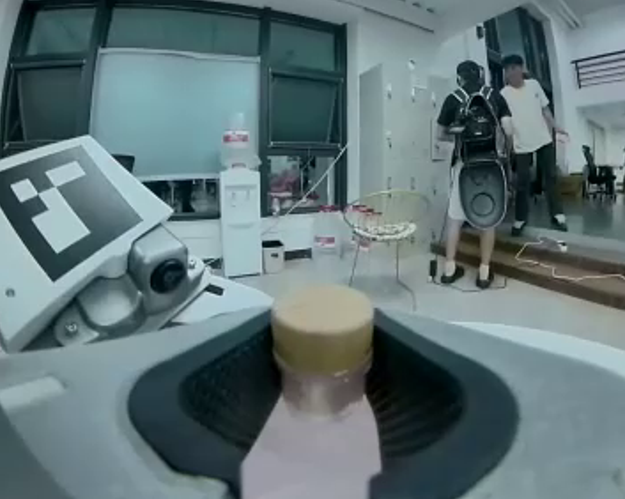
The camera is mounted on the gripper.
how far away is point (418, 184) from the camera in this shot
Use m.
approximately 2.33m

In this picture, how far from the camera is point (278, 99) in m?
approximately 2.42m

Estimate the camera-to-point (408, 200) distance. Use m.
approximately 2.29m

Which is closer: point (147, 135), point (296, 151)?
point (147, 135)

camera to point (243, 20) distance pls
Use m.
approximately 2.06m

